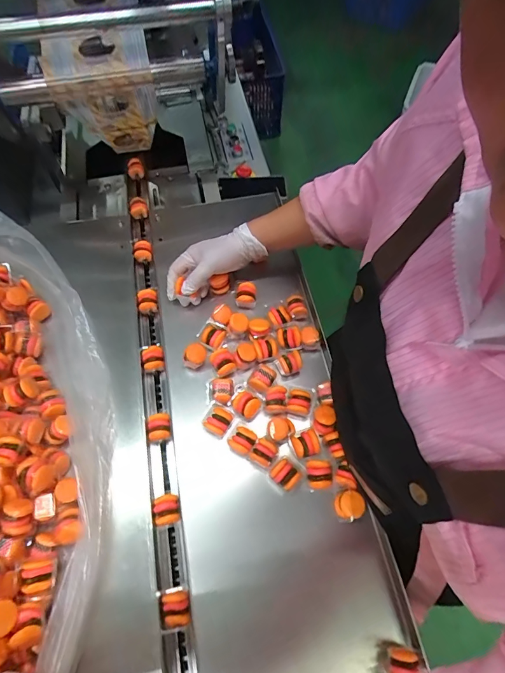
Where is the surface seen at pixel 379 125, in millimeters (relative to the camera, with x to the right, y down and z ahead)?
(835, -1388, 2504)

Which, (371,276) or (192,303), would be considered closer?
(371,276)

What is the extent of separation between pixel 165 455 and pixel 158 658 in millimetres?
216

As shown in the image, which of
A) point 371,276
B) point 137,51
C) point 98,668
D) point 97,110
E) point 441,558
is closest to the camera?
point 441,558

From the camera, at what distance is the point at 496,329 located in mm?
247

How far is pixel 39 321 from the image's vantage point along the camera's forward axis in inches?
22.12

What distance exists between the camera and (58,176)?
734mm

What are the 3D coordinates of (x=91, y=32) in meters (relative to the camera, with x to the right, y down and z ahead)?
(-0.211, -0.399, 0.499)

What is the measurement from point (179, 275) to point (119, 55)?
317mm

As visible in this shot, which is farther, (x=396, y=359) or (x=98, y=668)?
(x=98, y=668)

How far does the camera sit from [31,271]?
0.56 meters

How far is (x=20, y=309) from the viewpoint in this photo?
0.55 meters

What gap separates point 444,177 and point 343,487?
1.151 feet

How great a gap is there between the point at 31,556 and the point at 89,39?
650 mm

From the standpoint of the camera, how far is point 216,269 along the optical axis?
0.55 m

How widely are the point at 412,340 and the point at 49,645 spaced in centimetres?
43.9

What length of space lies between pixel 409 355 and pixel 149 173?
0.64 metres

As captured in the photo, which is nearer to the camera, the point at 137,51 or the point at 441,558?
the point at 441,558

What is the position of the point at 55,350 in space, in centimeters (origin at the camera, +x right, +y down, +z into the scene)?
(-28.6, 2.1, 55.0)

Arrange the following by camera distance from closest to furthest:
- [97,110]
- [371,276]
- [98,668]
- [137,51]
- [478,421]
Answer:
[478,421] < [371,276] < [98,668] < [137,51] < [97,110]

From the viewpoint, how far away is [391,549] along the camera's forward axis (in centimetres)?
44.5

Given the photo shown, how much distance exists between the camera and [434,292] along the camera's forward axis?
0.28 metres

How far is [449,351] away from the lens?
0.25 m
